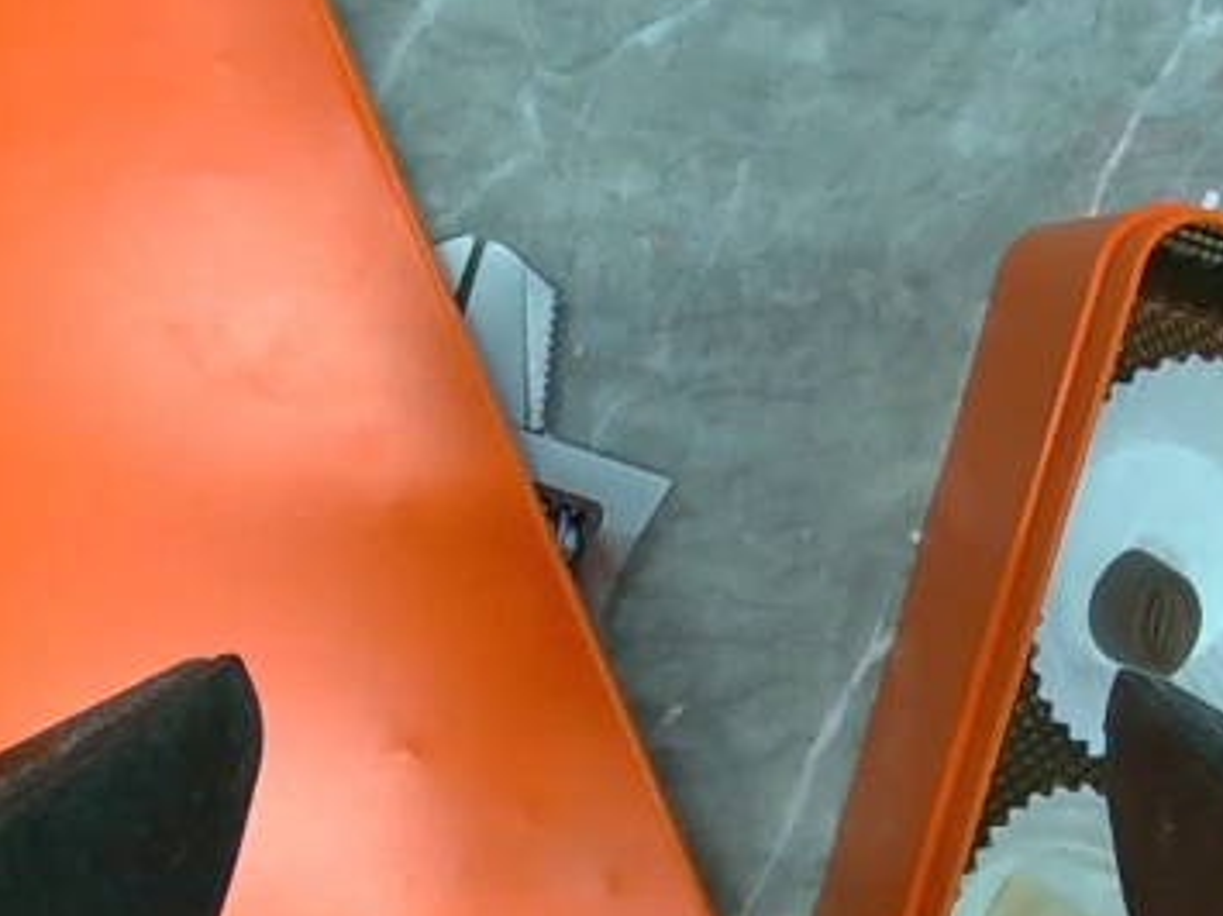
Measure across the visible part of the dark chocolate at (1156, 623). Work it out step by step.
Actual size ≈ 2.5 cm
Opposite edges: (1100, 586), (1194, 649)
Apparent size = √((1194 - 1100)² + (649 - 586)²) = 113 px
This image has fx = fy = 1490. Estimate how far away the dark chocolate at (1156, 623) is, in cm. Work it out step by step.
Depth = focal length · actual size / apparent size = 1490 · 2.5 / 113 = 33.0 cm
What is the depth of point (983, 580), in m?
0.274
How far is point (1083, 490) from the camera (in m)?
0.312
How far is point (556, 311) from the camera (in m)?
0.294
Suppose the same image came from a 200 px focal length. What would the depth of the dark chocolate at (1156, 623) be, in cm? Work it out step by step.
Depth = focal length · actual size / apparent size = 200 · 2.5 / 113 = 4.4 cm
